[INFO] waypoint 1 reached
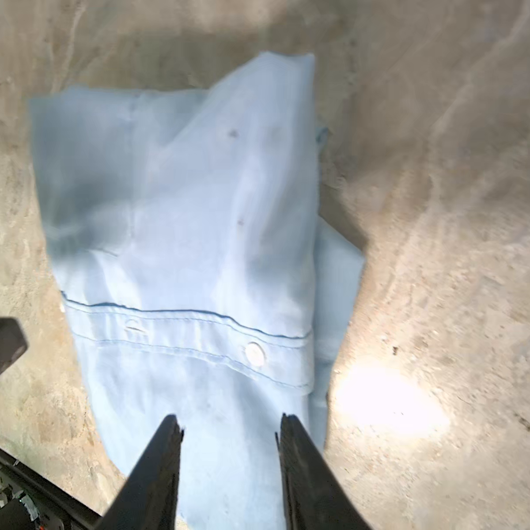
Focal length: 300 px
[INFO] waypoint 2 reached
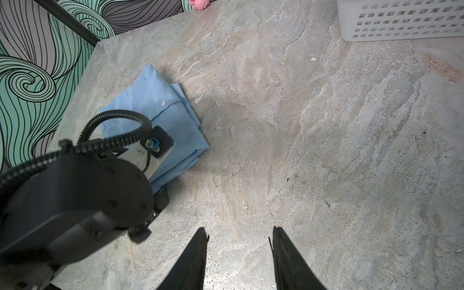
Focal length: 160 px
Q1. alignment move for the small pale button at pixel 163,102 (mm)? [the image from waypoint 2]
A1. Adjust 158 millimetres left and 1 millimetre up.

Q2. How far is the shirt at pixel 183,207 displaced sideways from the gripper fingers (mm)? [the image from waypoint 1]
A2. About 19 millimetres left, I think.

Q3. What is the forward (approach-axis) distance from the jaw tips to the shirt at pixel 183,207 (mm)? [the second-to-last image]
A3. 77 millimetres more.

